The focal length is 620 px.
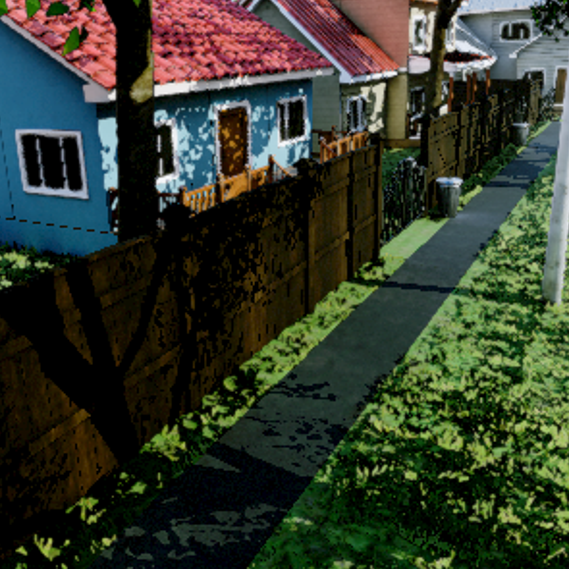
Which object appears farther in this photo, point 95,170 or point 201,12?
point 201,12

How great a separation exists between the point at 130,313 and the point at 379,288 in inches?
249

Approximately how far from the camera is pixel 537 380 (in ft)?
28.6

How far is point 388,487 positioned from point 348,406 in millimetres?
1501

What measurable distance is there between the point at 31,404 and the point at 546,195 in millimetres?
16825

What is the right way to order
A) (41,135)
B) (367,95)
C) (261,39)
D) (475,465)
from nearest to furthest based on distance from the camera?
(475,465)
(41,135)
(261,39)
(367,95)

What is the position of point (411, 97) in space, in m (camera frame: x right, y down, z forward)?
(5.51, -8.33, 27.42)

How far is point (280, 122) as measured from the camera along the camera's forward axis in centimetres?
1850

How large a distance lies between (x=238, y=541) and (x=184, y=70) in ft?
34.8

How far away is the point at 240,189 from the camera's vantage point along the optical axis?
13302 millimetres

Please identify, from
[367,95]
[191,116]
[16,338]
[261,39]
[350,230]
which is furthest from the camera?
[367,95]

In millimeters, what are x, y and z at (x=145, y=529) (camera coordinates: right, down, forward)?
(-1351, 2322, 5958)

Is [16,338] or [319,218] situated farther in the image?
[319,218]

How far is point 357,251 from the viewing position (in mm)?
12391

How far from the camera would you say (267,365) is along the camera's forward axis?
8.98 m

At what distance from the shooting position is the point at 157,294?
22.4 feet

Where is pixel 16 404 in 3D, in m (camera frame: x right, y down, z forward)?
(-2.36, 1.04, 5.28)

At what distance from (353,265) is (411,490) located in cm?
624

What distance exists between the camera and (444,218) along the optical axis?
16377 millimetres

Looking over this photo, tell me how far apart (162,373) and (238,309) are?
5.41 feet

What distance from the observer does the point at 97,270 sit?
592 cm

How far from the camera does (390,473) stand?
22.4 ft

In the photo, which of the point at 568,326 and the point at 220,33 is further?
the point at 220,33
